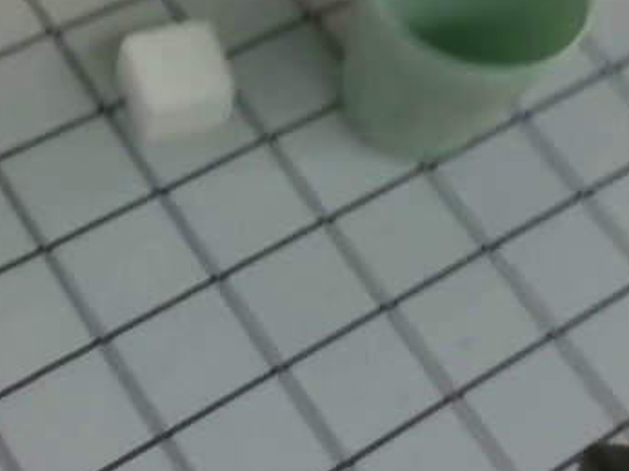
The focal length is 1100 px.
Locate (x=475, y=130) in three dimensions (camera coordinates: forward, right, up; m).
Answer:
(0.430, 0.061, 0.040)

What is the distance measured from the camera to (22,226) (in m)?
0.40

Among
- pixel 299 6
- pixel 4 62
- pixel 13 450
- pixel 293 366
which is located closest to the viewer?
pixel 13 450

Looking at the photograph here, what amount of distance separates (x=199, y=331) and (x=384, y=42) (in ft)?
0.40

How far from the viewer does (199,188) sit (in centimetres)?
41.9

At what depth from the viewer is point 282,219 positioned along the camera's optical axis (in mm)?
420

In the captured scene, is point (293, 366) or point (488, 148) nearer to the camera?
point (293, 366)

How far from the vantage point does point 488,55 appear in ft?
1.48

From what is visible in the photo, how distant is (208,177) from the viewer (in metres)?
0.42

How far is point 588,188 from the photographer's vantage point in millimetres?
453

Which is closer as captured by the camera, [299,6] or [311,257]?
[311,257]

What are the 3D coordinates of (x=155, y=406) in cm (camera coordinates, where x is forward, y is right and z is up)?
(37.8, -5.5, -5.9)

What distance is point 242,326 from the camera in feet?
1.30

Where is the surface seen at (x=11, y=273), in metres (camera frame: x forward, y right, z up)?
(0.389, -0.108, -0.014)

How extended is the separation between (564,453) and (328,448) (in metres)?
0.09

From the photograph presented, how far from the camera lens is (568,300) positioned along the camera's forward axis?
1.406 ft

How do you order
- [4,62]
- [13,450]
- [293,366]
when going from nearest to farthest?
[13,450] → [293,366] → [4,62]

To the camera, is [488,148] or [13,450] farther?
[488,148]

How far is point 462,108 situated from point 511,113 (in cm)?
6.9

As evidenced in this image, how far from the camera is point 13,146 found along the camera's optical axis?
0.41 meters

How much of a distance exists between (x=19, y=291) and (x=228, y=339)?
0.08m

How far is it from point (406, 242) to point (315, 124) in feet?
0.20

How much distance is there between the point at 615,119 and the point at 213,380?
0.677ft
